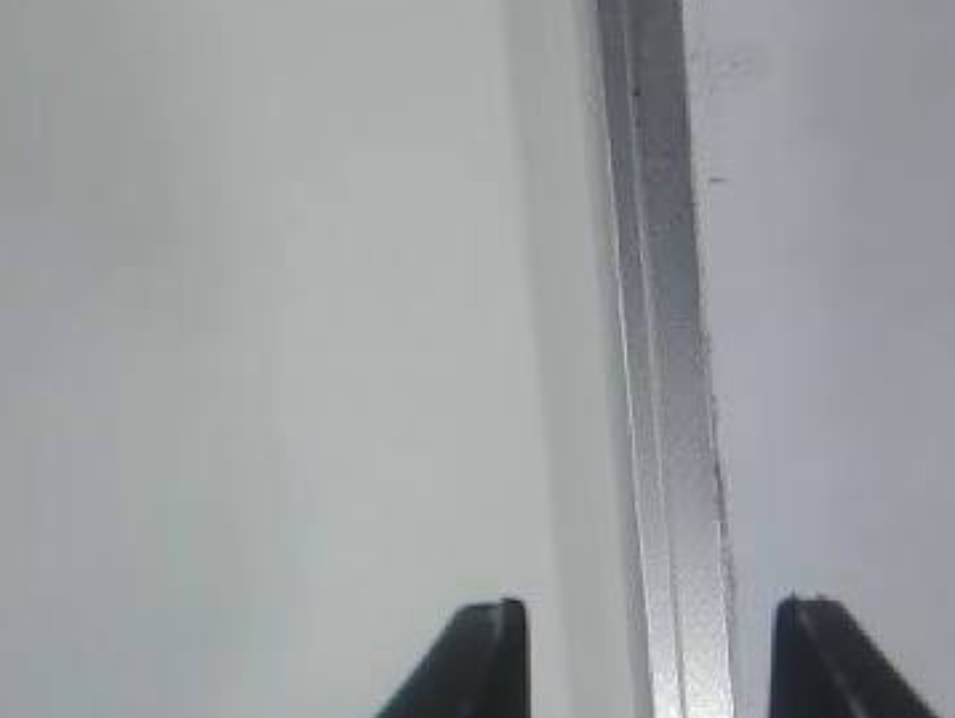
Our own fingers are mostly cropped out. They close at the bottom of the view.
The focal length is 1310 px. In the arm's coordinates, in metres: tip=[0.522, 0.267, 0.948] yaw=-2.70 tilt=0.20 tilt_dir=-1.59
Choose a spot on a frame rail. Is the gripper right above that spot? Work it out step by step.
Frame rail: pixel (668, 425)
Going straight down, the gripper lands at: (569, 327)
Error right in the picture ≈ 0.024 m
Error up in the picture ≈ -0.024 m
Picture right, in the arm's axes = (cos(yaw), sin(yaw)) = (cos(-2.70), sin(-2.70)) = (-0.904, -0.427)
Picture up, in the arm's axes = (-sin(yaw), cos(yaw)) = (0.427, -0.904)
Move = error right × picture right + error up × picture up = 0.024 × (-0.904, -0.427) + (-0.024) × (0.427, -0.904) = (-0.032, 0.011) m
Goal = tip + move = (0.522, 0.267) + (-0.032, 0.011) = (0.490, 0.278) m
Length of the move = √((-0.032)² + 0.011²) = 0.034 m
Lined up (within 0.02 m)? 0.034 ≥ 0.02, so no
